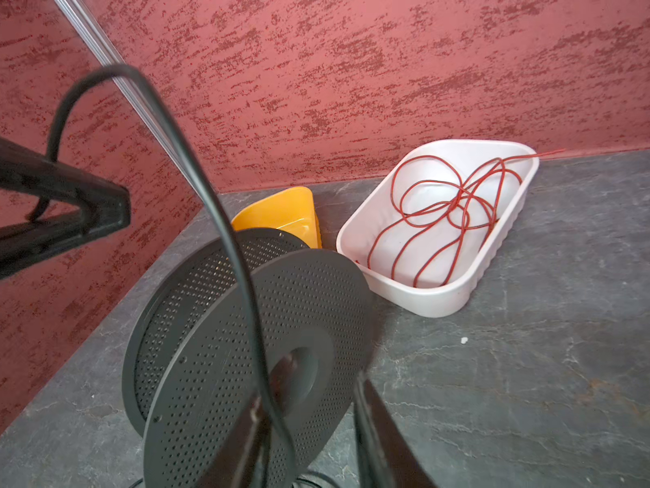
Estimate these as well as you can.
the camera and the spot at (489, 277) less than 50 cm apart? Yes
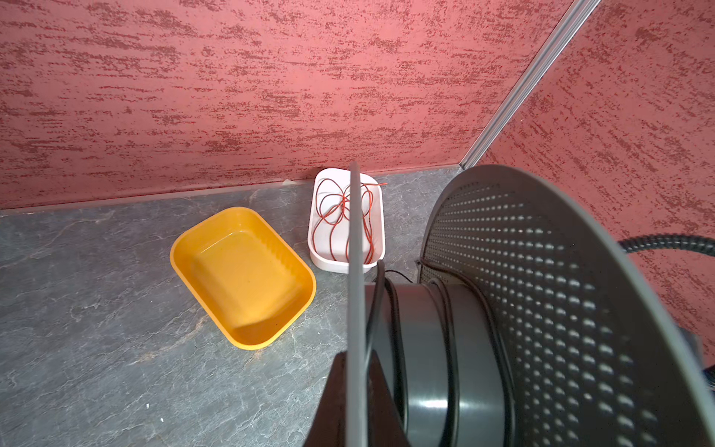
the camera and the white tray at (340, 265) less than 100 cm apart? Yes
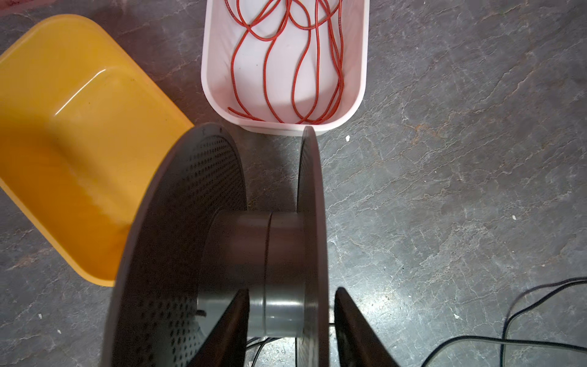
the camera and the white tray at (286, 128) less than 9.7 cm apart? No
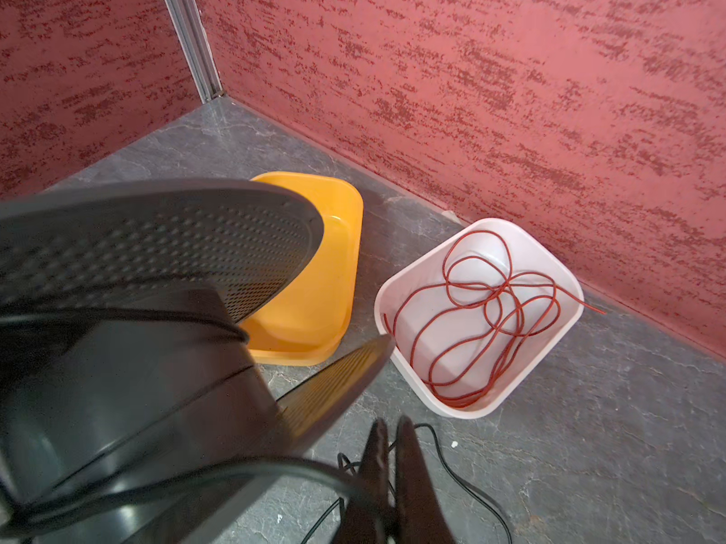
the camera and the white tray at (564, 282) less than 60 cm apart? Yes
